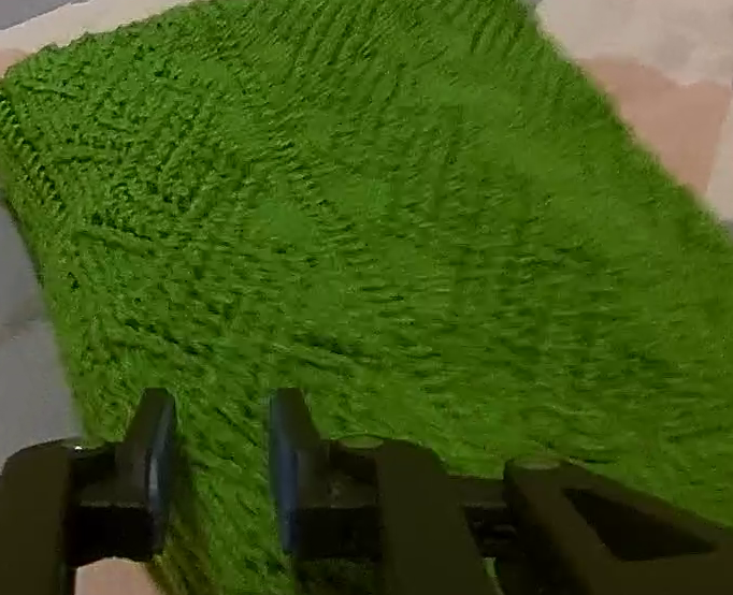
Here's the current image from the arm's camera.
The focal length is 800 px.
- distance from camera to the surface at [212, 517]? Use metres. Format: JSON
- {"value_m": 0.153}
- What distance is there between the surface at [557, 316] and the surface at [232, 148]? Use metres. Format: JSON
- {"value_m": 0.104}
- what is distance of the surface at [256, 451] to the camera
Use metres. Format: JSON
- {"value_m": 0.163}
